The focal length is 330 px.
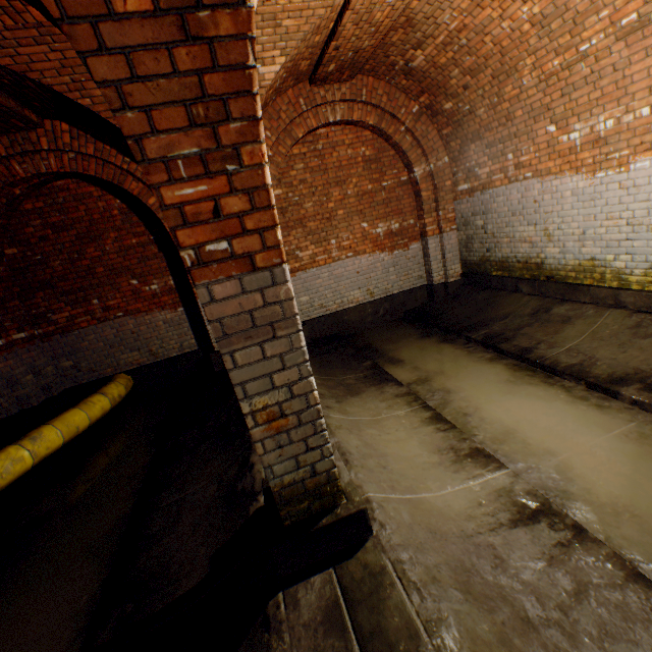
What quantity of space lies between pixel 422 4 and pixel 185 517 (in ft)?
21.5

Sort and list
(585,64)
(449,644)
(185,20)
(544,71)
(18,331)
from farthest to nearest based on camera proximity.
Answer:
1. (18,331)
2. (544,71)
3. (585,64)
4. (449,644)
5. (185,20)

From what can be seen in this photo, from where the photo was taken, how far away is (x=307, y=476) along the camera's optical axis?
2.01m

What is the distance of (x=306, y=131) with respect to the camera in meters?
6.04

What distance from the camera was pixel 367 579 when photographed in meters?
1.86

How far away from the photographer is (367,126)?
6.45 m

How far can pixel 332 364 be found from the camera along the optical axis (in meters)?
5.56

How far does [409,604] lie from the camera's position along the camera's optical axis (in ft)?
5.57

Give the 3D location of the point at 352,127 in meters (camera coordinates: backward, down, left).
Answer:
(-6.54, -3.98, -0.54)

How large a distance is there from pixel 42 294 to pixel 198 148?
655 centimetres

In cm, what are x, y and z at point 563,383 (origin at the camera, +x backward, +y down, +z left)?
(-392, 69, -286)

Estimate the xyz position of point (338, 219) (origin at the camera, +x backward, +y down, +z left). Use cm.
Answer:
(-687, -224, -27)

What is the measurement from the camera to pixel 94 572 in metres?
2.92

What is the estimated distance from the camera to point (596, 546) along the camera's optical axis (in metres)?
2.07

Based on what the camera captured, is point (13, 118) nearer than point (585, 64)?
No

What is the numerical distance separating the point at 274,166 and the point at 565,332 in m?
5.49

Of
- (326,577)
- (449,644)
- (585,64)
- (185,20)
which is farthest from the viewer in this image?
(585,64)

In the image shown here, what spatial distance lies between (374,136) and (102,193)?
5320mm

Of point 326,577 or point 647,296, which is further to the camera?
point 647,296

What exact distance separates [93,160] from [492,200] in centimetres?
691

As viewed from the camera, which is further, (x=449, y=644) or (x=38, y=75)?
(x=38, y=75)

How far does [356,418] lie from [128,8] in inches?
139

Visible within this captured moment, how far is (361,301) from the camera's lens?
7.42 m
